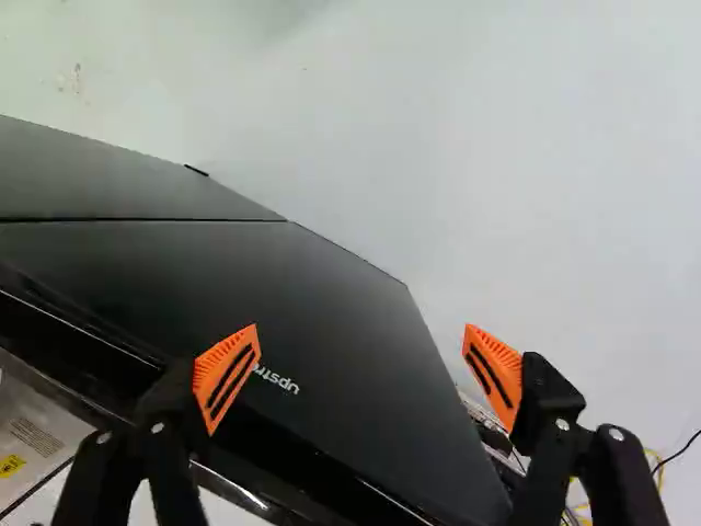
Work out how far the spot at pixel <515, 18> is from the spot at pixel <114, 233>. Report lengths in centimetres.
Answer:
That's roughly 113.4 centimetres.
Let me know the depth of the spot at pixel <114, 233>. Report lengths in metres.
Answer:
Depth: 0.257 metres.
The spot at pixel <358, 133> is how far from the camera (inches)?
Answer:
It's about 33.4 inches away.
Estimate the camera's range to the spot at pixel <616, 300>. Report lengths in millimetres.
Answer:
I'd say 886 millimetres.
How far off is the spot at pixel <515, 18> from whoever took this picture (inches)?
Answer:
Approximately 29.9 inches.
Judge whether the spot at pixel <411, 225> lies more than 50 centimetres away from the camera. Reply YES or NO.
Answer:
YES
